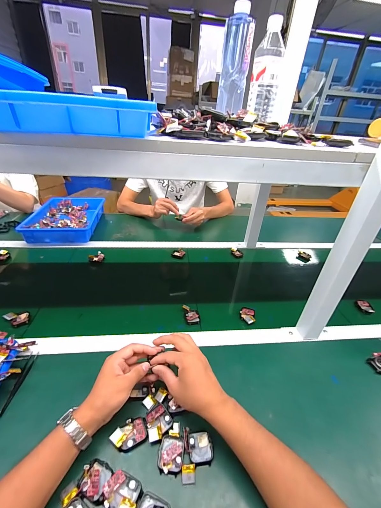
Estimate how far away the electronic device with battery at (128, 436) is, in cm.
37.1
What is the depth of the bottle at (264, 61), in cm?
55.6
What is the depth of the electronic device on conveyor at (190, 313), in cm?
59.6
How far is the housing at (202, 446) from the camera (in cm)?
36.6
